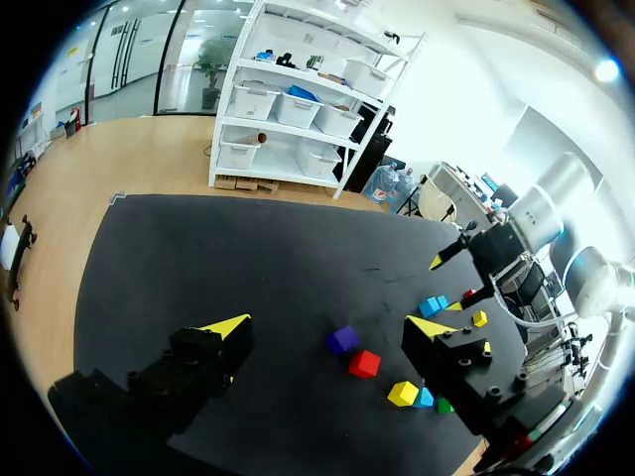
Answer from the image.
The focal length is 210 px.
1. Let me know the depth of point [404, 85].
Around 1671 millimeters.
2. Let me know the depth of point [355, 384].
Around 246 millimeters.
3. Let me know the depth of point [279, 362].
Around 231 millimeters.
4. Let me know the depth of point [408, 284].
Around 431 millimeters.
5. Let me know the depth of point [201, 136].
Around 1812 millimeters.
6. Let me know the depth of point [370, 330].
Around 318 millimeters.
